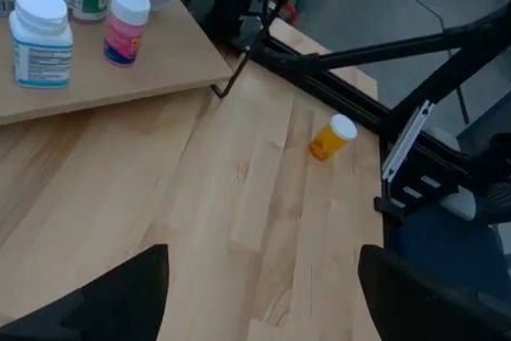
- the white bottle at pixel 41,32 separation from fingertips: 314 mm
